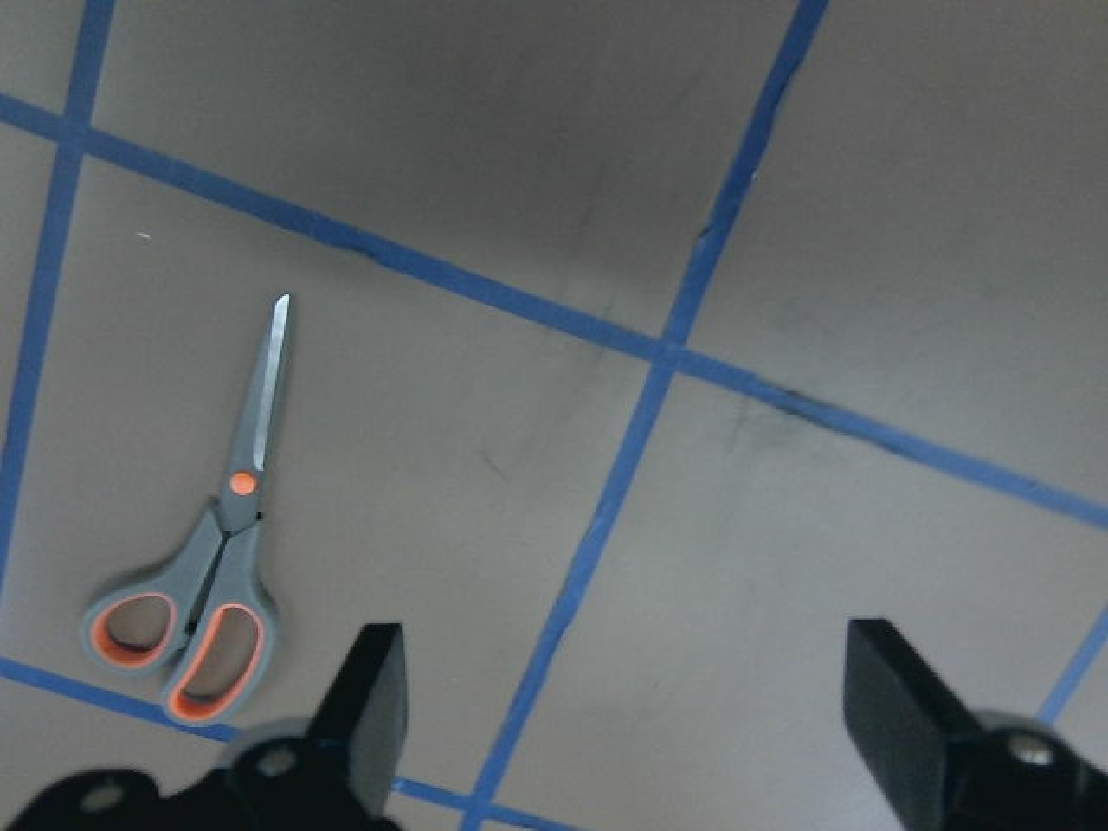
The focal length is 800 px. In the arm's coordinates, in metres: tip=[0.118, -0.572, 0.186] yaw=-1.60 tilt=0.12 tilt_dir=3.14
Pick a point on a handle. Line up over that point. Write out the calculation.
Handle: pixel (220, 670)
Going straight down, the gripper lands at: (587, 458)
Error right in the picture: about -0.165 m
Error up in the picture: about -0.100 m
Picture right, in the arm's axes = (cos(yaw), sin(yaw)) = (cos(-1.60), sin(-1.60)) = (-0.029, -1.000)
Picture up, in the arm's axes = (-sin(yaw), cos(yaw)) = (1.000, -0.029)
Move = error right * picture right + error up * picture up = -0.165 * (-0.029, -1.000) + (-0.100) * (1.000, -0.029) = (-0.095, 0.168) m
New position = tip + move = (0.118, -0.572) + (-0.095, 0.168) = (0.023, -0.404) m
Length of the move = sqrt((-0.095)^2 + 0.168^2) = 0.193 m
Already lined up (within 0.02 m)? 0.193 >= 0.02, so no
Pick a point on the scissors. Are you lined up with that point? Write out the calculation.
Scissors: pixel (205, 605)
Going straight down, the gripper lands at: (587, 458)
Error right in the picture: about -0.167 m
Error up in the picture: about -0.065 m
Picture right, in the arm's axes = (cos(yaw), sin(yaw)) = (cos(-1.60), sin(-1.60)) = (-0.029, -1.000)
Picture up, in the arm's axes = (-sin(yaw), cos(yaw)) = (1.000, -0.029)
Move = error right * picture right + error up * picture up = -0.167 * (-0.029, -1.000) + (-0.065) * (1.000, -0.029) = (-0.060, 0.169) m
New position = tip + move = (0.118, -0.572) + (-0.060, 0.169) = (0.058, -0.403) m
Length of the move = sqrt((-0.060)^2 + 0.169^2) = 0.179 m
Lined up (within 0.02 m)? 0.179 >= 0.02, so no
